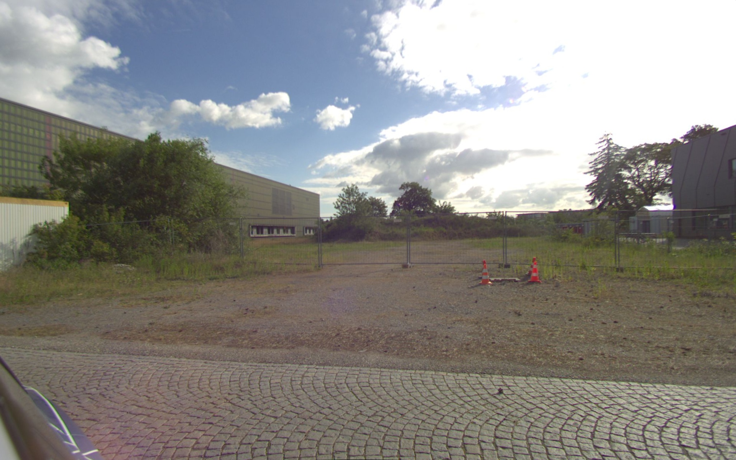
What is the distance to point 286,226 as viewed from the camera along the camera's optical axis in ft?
231

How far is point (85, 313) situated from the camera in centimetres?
730

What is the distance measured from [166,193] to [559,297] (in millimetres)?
19528

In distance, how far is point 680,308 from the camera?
6780 mm

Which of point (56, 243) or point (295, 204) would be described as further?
point (295, 204)

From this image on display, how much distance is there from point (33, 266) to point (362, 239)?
135 feet

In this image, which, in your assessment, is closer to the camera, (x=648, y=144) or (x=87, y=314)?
(x=87, y=314)

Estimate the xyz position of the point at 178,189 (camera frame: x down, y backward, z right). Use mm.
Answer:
(-1889, -19212, -9264)

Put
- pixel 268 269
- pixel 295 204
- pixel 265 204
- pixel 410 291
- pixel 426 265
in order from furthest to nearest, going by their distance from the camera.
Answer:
pixel 295 204
pixel 265 204
pixel 426 265
pixel 268 269
pixel 410 291

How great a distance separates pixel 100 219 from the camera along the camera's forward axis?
1599cm

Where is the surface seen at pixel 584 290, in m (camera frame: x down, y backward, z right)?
(1.36, -8.67, 5.04)

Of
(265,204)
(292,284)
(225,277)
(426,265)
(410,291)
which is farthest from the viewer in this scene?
(265,204)

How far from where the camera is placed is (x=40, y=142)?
27504mm

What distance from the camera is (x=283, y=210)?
69.8 m

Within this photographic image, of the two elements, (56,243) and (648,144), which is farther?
(648,144)

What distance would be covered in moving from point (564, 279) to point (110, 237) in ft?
54.2

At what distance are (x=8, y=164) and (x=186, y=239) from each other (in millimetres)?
16517

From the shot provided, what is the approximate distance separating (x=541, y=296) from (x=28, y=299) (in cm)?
1133

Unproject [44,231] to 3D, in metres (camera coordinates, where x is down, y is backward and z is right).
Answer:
(0.09, -13.66, -11.35)

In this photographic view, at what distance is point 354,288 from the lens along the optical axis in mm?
9776

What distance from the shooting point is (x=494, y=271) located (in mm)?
12291

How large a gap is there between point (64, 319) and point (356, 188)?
4735 centimetres

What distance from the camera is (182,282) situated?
11.9m
